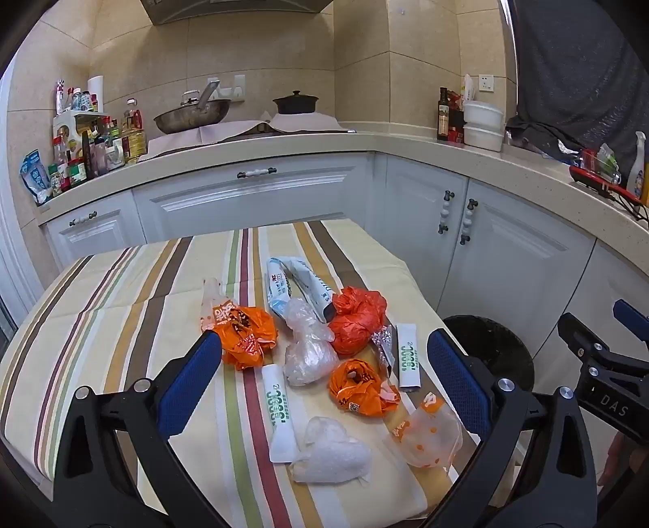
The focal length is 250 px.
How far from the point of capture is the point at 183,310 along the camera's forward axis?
28.7 centimetres

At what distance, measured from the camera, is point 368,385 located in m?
0.17

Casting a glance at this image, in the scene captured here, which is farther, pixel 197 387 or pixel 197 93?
pixel 197 93

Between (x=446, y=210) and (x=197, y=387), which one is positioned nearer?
(x=197, y=387)

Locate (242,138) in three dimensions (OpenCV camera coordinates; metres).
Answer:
(-0.242, -0.363, 0.641)

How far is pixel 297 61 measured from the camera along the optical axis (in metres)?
0.97

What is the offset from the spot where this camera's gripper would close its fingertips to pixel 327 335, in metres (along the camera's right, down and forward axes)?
(0.002, 0.024, 0.065)

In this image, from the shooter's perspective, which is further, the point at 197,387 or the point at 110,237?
the point at 110,237

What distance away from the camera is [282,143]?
25.68 inches

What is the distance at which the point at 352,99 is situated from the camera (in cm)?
100.1

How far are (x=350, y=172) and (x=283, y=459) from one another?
2.658 ft

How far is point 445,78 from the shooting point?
31.66 inches

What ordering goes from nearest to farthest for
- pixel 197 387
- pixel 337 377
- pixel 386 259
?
1. pixel 197 387
2. pixel 337 377
3. pixel 386 259

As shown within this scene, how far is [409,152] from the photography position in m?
0.63

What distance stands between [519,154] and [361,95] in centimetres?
73.1

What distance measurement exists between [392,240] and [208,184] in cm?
62.0

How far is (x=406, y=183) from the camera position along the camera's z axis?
0.71 meters

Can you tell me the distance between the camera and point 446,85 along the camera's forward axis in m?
0.82

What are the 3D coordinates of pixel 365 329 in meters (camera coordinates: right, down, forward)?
(0.037, 0.062, 0.224)

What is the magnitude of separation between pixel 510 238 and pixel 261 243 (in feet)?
1.69

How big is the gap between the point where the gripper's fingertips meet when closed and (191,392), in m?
0.08

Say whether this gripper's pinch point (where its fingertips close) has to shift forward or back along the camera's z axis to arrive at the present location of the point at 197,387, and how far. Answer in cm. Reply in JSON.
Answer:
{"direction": "back", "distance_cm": 5.0}

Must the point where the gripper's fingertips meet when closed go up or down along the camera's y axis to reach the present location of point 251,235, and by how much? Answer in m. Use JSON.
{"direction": "up", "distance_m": 0.089}

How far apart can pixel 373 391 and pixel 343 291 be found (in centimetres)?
10.8

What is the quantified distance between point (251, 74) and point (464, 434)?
1385mm

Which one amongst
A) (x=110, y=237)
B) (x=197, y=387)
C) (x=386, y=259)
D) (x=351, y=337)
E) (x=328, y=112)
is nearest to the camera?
(x=197, y=387)

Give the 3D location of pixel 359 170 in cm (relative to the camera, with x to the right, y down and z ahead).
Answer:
(11.9, -31.6, 81.6)
